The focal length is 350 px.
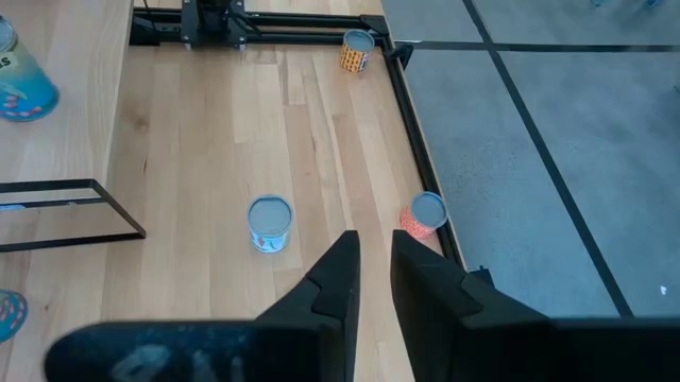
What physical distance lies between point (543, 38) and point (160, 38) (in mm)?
2625

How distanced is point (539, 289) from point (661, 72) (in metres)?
2.183

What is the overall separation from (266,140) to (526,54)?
91.54 inches

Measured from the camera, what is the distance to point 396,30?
2.169 metres

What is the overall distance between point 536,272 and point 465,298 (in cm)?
179.0

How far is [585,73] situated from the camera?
2.333 metres

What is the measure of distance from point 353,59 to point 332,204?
323 mm

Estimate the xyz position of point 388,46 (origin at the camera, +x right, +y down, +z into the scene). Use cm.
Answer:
(11.2, -32.3, 77.8)

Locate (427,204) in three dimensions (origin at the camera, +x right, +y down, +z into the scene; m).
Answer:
(0.147, 0.026, 0.570)

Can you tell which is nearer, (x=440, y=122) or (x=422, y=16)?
(x=440, y=122)

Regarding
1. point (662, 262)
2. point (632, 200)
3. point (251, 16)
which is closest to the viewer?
point (251, 16)

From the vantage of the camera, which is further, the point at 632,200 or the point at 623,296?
the point at 632,200

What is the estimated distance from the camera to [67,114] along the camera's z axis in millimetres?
426

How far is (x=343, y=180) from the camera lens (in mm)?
624

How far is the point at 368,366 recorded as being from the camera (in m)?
0.496

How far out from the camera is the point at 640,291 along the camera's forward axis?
1.627 metres

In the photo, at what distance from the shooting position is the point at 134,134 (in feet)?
1.940

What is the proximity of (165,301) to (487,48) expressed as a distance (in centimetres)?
240.7

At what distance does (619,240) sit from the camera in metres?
1.743

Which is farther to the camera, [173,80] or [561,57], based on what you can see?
[561,57]

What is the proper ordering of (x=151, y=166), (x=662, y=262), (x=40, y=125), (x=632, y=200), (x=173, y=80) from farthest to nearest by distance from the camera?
(x=632, y=200) → (x=662, y=262) → (x=173, y=80) → (x=151, y=166) → (x=40, y=125)

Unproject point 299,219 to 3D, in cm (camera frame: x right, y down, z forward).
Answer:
(-6.6, 5.1, 57.8)

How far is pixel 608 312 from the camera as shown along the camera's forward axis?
1.547 metres
